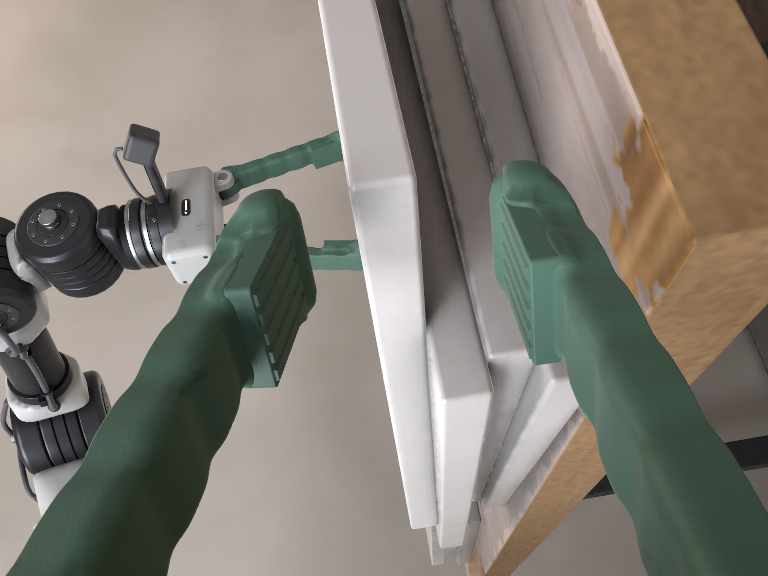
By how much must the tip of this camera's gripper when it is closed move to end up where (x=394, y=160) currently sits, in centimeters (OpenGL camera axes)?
(-0.1, 2.2, -1.4)

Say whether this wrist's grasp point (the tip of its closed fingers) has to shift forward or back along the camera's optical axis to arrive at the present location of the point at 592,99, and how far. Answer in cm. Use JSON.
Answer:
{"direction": "forward", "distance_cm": 2.8}

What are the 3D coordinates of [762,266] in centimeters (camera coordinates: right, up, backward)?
(9.1, 0.5, -17.4)

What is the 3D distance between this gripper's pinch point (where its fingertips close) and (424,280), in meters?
0.087

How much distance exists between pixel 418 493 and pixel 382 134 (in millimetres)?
258

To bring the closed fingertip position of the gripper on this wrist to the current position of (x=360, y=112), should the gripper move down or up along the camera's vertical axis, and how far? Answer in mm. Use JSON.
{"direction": "up", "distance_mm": 37}

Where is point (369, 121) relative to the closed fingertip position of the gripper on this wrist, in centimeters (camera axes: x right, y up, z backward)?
(-0.8, 3.4, -2.3)

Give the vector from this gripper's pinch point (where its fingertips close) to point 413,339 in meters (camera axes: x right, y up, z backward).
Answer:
(0.007, -0.030, -0.080)

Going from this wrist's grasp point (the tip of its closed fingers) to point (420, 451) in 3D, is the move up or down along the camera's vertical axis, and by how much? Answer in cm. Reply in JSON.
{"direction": "down", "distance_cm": 9.0}

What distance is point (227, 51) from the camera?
73.77 inches

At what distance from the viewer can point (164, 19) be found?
1.941 metres

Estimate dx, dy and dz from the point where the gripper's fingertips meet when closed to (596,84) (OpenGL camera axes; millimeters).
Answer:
(55, 44, -23)

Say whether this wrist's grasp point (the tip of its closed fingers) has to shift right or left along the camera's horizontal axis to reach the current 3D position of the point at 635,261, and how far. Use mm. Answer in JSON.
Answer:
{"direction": "right", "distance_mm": 63}

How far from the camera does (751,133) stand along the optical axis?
0.553 feet

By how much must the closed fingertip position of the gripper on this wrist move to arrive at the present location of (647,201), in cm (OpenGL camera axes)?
(6.1, 1.0, -0.2)

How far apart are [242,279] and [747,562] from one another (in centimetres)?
10.0

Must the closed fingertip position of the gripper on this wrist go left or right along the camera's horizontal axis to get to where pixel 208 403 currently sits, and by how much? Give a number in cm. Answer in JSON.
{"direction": "left", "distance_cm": 3.5}

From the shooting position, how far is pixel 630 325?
0.118 meters

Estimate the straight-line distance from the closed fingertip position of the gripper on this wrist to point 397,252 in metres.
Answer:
0.036
